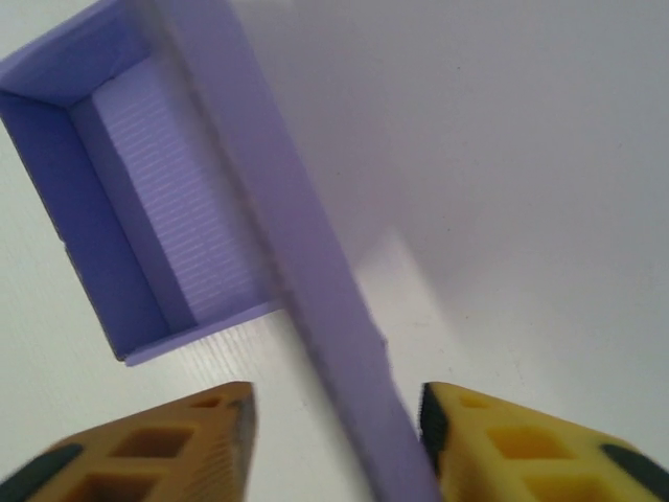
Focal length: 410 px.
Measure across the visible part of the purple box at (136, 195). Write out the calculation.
True size ≈ 16.1 cm
Endpoints: (57, 28), (203, 336)
Apparent size = √((203 − 57)² + (336 − 28)²) = 341 px
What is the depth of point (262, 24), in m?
0.202
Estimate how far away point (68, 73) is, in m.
0.204
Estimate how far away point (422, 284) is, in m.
0.207
